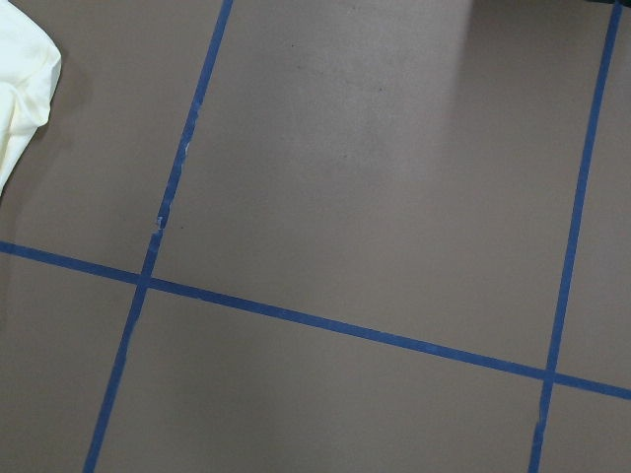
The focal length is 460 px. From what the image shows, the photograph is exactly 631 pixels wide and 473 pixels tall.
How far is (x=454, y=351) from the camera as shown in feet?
1.45

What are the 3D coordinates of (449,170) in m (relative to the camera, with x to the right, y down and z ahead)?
(0.134, -0.065, 0.461)

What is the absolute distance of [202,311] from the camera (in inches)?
16.89

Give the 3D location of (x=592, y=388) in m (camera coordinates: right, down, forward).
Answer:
(0.271, 0.151, 0.447)

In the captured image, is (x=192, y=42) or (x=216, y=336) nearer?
(x=216, y=336)

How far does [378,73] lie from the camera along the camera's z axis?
467 mm

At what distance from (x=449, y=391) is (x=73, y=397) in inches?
13.71

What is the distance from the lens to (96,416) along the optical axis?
0.41m

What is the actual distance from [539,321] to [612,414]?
0.377ft

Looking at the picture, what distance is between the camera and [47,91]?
0.43 metres

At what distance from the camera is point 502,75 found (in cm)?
47.6

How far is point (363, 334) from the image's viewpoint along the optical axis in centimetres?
43.7

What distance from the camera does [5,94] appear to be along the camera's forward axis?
1.432 ft

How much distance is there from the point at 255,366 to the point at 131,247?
0.531 feet

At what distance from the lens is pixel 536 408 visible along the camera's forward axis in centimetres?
44.1

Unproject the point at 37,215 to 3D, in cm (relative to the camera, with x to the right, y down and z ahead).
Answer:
(-26.3, -1.9, 42.9)

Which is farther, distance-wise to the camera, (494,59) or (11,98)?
(494,59)

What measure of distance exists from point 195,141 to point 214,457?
0.977 ft

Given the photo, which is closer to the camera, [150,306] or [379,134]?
[150,306]

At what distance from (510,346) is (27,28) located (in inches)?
22.42

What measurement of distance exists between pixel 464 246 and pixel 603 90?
0.757ft
